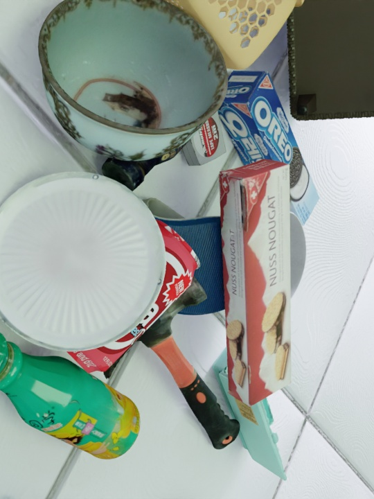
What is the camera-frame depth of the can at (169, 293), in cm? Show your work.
Edges: (178, 234), (86, 372)
Actual size parallel to the image plane: about 15.3 cm
Size in the image = sqrt((178 - 86)^2 + (372 - 234)^2) = 166 px
Focal length: about 640 px
Distance from the camera = focal length * actual size / size in the image = 640 * 15.3 / 166 = 59.0 cm
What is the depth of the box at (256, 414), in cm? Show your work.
Edges: (225, 349), (275, 475)
Actual size parallel to the image plane: about 18.5 cm
Size in the image = sqrt((275 - 225)^2 + (475 - 349)^2) = 136 px
Distance from the camera = focal length * actual size / size in the image = 640 * 18.5 / 136 = 87.1 cm
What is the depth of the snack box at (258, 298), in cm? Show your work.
Edges: (255, 161), (254, 404)
Actual size parallel to the image plane: about 26.9 cm
Size in the image = sqrt((255 - 254)^2 + (404 - 161)^2) = 243 px
Distance from the camera = focal length * actual size / size in the image = 640 * 26.9 / 243 = 70.8 cm
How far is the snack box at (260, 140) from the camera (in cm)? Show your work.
Edges: (239, 70), (302, 223)
Actual size parallel to the image plane: about 21.1 cm
Size in the image = sqrt((302 - 239)^2 + (223 - 70)^2) = 165 px
Distance from the camera = focal length * actual size / size in the image = 640 * 21.1 / 165 = 81.8 cm
